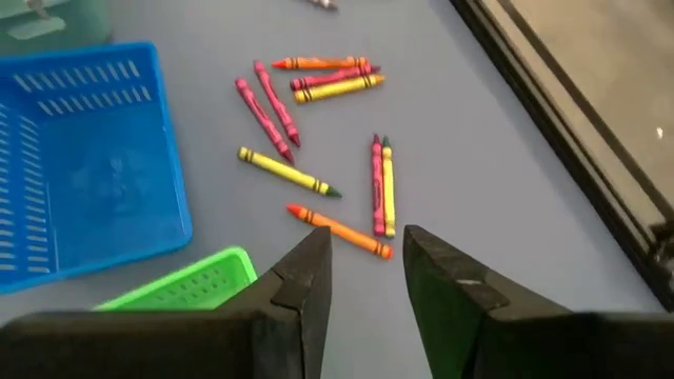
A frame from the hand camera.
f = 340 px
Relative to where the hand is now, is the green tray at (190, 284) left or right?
Left

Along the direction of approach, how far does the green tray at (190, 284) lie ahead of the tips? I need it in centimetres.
8.0cm

